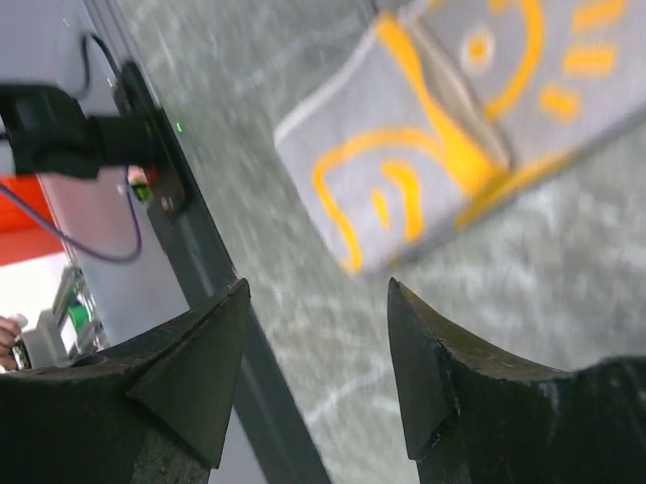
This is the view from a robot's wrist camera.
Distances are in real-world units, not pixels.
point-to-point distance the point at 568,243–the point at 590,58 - 0.09 m
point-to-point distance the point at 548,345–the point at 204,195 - 0.35 m
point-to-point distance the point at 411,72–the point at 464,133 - 0.05 m
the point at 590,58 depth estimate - 0.18 m
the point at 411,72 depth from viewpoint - 0.22 m
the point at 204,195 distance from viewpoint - 0.43 m
